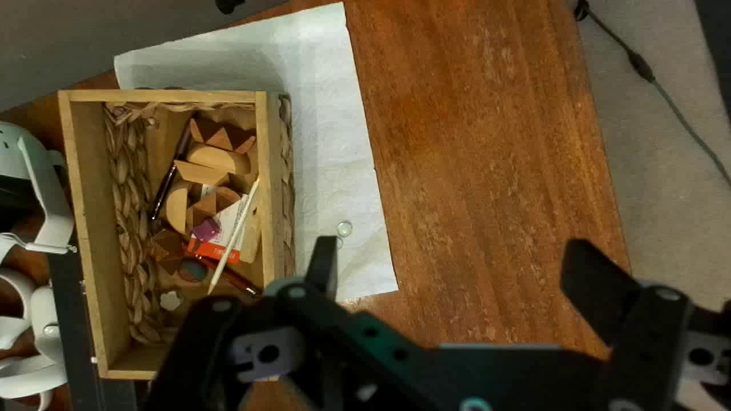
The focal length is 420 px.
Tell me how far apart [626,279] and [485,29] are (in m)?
0.403

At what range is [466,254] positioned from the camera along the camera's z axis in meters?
0.523

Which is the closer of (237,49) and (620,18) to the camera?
(237,49)

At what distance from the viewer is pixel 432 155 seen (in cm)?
49.7

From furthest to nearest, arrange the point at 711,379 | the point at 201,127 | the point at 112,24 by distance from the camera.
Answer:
the point at 112,24 > the point at 201,127 > the point at 711,379

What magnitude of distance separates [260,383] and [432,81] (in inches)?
18.15

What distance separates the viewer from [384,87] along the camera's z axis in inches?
19.01

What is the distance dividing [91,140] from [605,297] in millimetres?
459

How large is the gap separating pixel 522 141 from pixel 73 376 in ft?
2.026

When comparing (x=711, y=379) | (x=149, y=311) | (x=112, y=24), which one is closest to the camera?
(x=711, y=379)

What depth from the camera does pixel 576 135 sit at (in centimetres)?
48.2

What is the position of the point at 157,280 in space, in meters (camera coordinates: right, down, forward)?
(-0.264, 0.092, 0.527)

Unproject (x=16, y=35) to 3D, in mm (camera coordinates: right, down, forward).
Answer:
(-962, -472, 1150)

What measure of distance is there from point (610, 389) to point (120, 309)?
51.4 centimetres

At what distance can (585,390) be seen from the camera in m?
0.083

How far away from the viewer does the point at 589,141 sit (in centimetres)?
48.3

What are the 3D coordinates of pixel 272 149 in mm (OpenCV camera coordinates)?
(-92, -56, 405)

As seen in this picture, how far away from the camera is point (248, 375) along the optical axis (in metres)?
0.112

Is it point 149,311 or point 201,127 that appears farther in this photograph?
point 149,311

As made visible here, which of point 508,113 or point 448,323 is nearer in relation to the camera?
point 508,113

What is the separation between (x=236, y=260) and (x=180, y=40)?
26.6 cm

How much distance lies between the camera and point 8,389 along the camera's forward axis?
1.658ft

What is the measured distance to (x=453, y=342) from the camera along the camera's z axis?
1.810 feet
